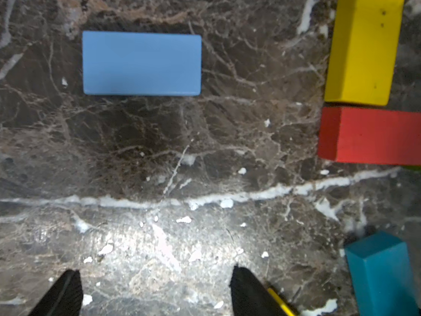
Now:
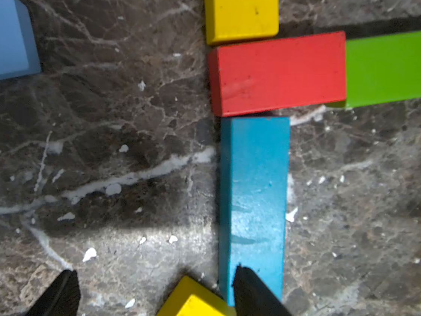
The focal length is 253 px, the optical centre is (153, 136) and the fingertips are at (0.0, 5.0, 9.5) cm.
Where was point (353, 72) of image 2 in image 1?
out of view
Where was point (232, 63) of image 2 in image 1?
[351, 121]
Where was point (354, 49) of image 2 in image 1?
out of view
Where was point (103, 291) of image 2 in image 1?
[199, 290]
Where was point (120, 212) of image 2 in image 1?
[227, 224]
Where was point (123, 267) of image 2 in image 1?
[220, 272]
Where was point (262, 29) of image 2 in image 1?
[376, 99]
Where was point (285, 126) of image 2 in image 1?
[368, 177]
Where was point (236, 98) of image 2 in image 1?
[348, 149]
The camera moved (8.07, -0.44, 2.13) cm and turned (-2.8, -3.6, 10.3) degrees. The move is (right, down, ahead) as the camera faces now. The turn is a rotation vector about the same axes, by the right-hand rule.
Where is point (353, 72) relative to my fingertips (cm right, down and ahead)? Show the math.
Same point in image 1: out of view, so can't triangulate
Depth by eye ~ 11.7 cm
Right of the camera ~ 9.3 cm
Down from the camera ~ -2.8 cm
Offset = (right, down, depth) - fingertips = (9.3, -2.8, 11.7) - (0.0, 5.0, 9.5) = (9.3, -7.8, 2.2) cm
Between the fingers? no
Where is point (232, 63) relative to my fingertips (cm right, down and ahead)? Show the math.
Same point in image 1: (351, 121)
Lens distortion: small
With the camera's turn undone = (351, 121) rotated by (2.8, 3.6, -10.3) degrees = (372, 69)
Disparity in x = 372 - 232 = 140 px
Pixels from centre = 372 - 153 = 219 px
Depth = (focal length * move right - pixels from centre * move ahead) / disparity = (253 * 8.07 - 219 * 2.13) / 140 = (2041.71 - 466.47) / 140 = 1575.24 / 140 = 11.3 cm
Right of the camera ~ 3.5 cm
Down from the camera ~ -3.0 cm
Offset = (right, down, depth) - fingertips = (3.5, -3.0, 11.3) - (0.0, 5.0, 9.5) = (3.5, -8.0, 1.8) cm
Between the fingers? no
